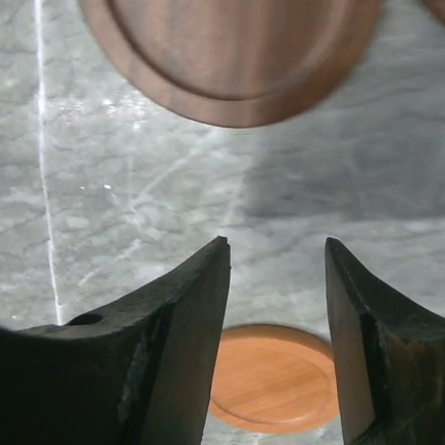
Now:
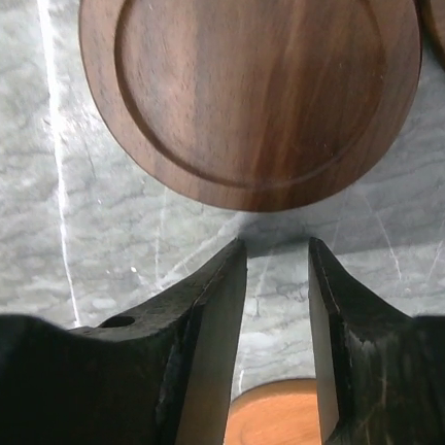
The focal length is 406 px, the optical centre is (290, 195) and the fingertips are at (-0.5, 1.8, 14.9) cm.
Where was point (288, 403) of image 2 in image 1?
[252, 347]
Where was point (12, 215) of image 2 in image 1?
out of view
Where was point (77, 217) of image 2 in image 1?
[56, 125]
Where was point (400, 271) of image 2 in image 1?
[367, 210]
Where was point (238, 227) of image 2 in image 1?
[210, 147]
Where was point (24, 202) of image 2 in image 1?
[5, 104]
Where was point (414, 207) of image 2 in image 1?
[382, 139]
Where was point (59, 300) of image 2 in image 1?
[34, 215]
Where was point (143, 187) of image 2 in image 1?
[120, 96]
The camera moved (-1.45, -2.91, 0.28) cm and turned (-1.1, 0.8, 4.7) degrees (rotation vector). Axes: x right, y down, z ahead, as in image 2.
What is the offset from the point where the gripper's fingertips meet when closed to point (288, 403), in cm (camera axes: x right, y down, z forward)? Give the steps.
Same point in image 1: (252, 347)
Lens distortion: small
Corrected for the turn = (252, 347) rotated by (1.1, -0.8, -4.7) degrees = (259, 341)
Shift in y = 341 - 403 = -62 px
Pixels from centre = 341 - 195 = 146 px
Depth = (focal length · move down - pixels from centre · move ahead) / shift = (406 · (-2.91) - 146 · 0.28) / (-62) = (-1181.46 - 40.88) / (-62) = -1222.34 / (-62) = 19.7 cm
Right of the camera = (x - centre x) · depth / focal length = (288 - 290) · 19.7 / 406 = -0.1 cm
Down from the camera = (y - centre y) · depth / focal length = (403 - 195) · 19.7 / 406 = 10.1 cm
Offset = (right, down, depth) - fingertips = (-0.1, 10.1, 19.7) - (-0.5, 1.8, 14.9) = (0.4, 8.3, 4.8) cm
If I closed now, would that point be between the fingertips? no
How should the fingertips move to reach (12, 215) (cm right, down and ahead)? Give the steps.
Same point in image 1: out of view, so can't triangulate
Depth by eye ≈ 14.2 cm
Right of the camera ≈ -9.9 cm
Down from the camera ≈ 0.7 cm
Offset = (right, down, depth) - fingertips = (-9.9, 0.7, 14.2) - (-0.5, 1.8, 14.9) = (-9.4, -1.1, -0.7) cm
If I closed now, would that point be between the fingertips? no
